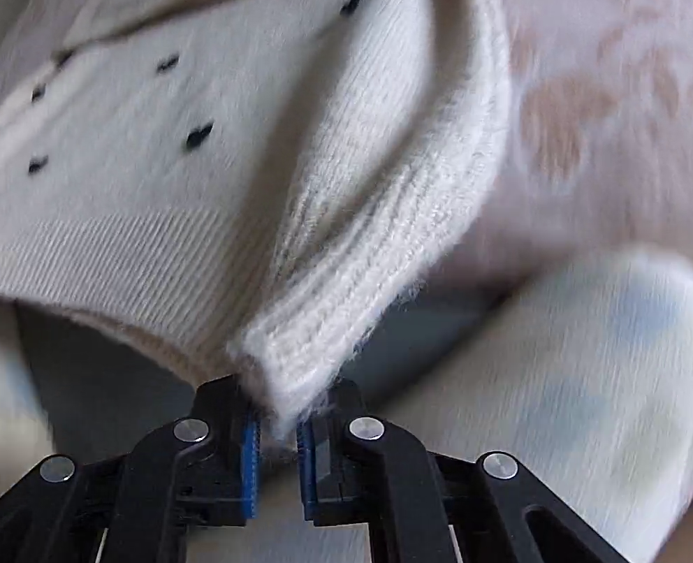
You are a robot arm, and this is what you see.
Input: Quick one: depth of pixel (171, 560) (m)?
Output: 0.050 meters from the camera.
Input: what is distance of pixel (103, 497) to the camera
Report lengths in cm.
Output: Its depth is about 6.3 centimeters.
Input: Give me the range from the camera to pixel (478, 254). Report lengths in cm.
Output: Approximately 20.9 centimeters.
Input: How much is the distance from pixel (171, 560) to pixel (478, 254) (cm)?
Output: My estimate is 19.1 centimeters.
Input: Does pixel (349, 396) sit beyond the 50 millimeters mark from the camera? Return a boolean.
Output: true
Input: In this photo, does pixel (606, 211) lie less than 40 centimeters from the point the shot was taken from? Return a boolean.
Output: true
